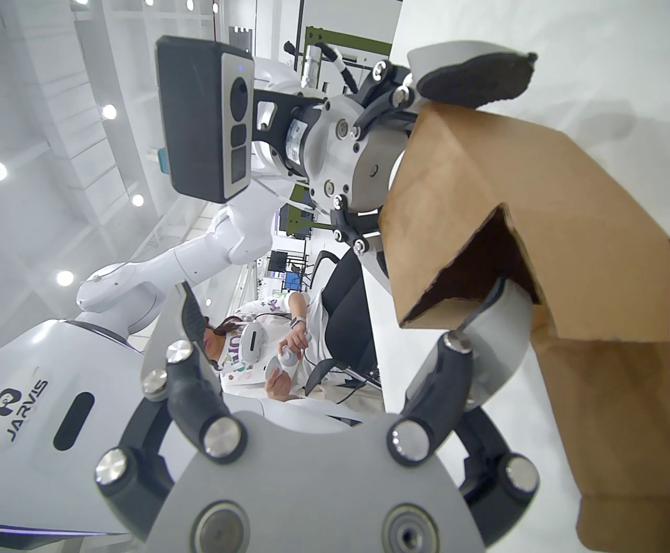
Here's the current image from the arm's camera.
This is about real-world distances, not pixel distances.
Prompt: how far between point (221, 412) and point (250, 318)
Response: 1.02 m.

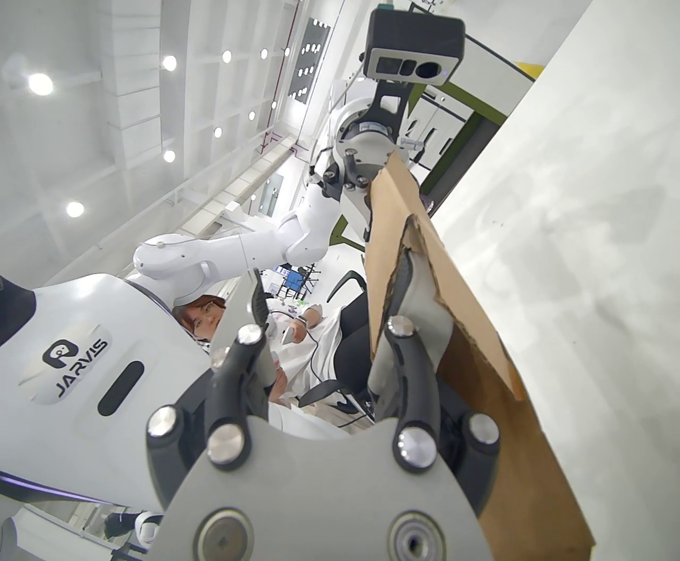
Prompt: how far between point (217, 91) and point (288, 60)
Response: 2.05 m.

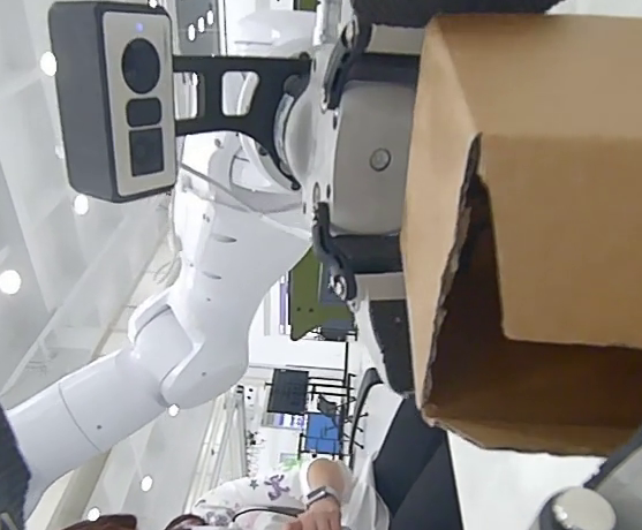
Prompt: how far between point (280, 376) and point (208, 44)
Response: 3.88 m.

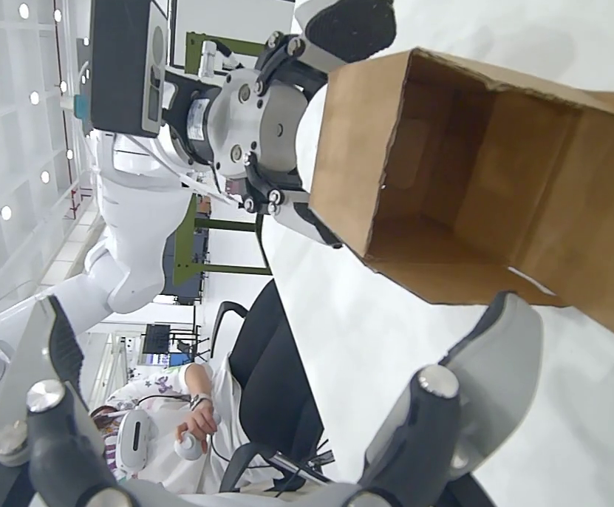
Prompt: how far between point (534, 259) and point (514, 388)
Response: 0.11 m.

